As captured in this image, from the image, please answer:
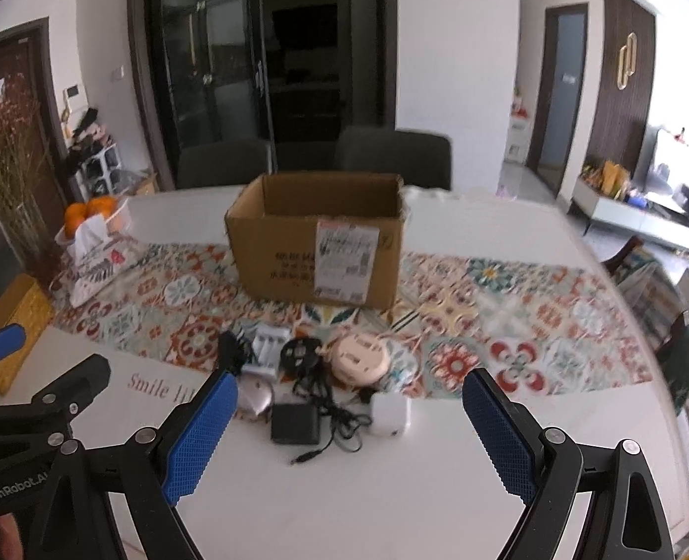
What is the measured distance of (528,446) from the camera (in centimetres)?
6.4

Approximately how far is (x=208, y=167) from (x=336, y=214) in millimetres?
619

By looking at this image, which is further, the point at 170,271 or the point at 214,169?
the point at 214,169

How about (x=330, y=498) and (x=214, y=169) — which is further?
(x=214, y=169)

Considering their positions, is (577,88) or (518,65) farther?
(518,65)

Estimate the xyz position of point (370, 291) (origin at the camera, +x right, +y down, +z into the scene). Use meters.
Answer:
(0.035, 0.016, 0.424)

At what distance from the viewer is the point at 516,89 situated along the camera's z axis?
2.812 m

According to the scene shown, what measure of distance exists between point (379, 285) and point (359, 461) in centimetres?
22.9

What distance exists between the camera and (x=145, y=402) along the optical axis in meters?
0.331

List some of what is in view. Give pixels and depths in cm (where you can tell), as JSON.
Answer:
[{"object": "black power brick", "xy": [296, 423], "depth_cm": 30.0}, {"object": "tangled cable", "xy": [340, 423]}, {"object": "white cube charger", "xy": [391, 415], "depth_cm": 29.9}]

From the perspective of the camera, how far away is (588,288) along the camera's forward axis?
46.9 centimetres

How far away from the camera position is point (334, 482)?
270 mm

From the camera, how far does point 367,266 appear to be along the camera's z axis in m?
0.395

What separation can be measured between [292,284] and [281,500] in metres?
0.287

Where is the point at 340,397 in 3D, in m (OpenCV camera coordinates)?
(-0.005, 0.141, 0.348)

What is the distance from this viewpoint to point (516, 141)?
302.1 cm

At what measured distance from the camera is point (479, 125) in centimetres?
133.1

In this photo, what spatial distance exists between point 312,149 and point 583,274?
3.239 m
